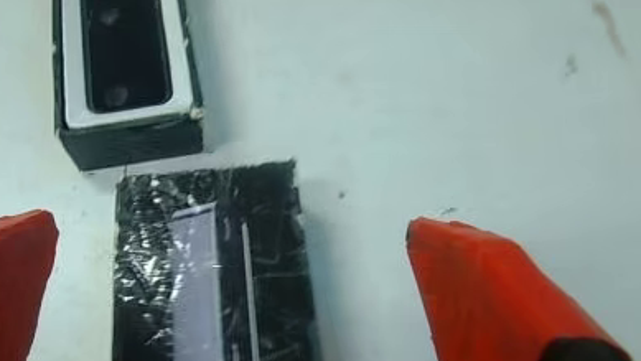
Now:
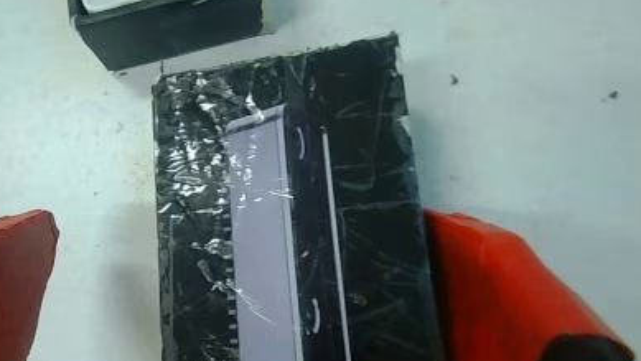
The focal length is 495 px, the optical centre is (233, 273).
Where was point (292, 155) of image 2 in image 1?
[220, 237]
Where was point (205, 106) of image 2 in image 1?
[156, 199]
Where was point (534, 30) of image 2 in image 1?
[393, 162]
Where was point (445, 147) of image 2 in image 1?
[335, 239]
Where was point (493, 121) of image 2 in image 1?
[367, 222]
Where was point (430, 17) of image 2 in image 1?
[323, 150]
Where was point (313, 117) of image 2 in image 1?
[236, 212]
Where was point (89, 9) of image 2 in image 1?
[71, 125]
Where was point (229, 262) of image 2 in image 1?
[169, 315]
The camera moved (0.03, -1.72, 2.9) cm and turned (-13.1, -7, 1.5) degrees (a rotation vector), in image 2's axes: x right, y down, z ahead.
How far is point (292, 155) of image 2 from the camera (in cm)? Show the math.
In image 1: (220, 237)
Lens distortion: small
Corrected for the turn = (220, 237) rotated by (13.1, 7, -1.5) degrees = (279, 118)
Parallax in y = 118 - 155 = -37 px
Pixels from centre = 118 - 273 = -155 px
Depth = (focal length * move down - pixels from centre * move ahead) / parallax = (495 * (-1.72) - (-155) * 2.9) / (-37) = (-851.4 - (-449.5)) / (-37) = -401.9 / (-37) = 10.9 cm
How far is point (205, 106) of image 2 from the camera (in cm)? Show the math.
In image 1: (156, 199)
Lens distortion: small
Corrected for the turn = (156, 199) rotated by (13.1, 7, -1.5) degrees = (211, 80)
Parallax in y = 80 - 106 = -26 px
Pixels from centre = 80 - 273 = -193 px
Depth = (focal length * move down - pixels from centre * move ahead) / parallax = (495 * (-1.72) - (-193) * 2.9) / (-26) = (-851.4 - (-559.7)) / (-26) = -291.7 / (-26) = 11.2 cm
